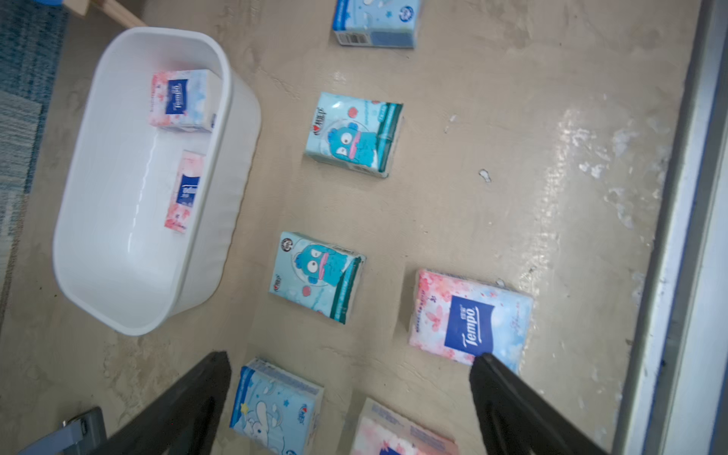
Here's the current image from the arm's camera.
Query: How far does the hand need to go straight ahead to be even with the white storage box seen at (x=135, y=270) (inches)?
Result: 6
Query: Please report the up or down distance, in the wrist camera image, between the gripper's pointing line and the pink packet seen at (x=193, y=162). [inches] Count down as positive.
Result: -1
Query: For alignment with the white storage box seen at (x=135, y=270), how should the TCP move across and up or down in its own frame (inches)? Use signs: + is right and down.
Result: (-9, 3)
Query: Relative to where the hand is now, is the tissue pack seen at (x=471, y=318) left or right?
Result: right
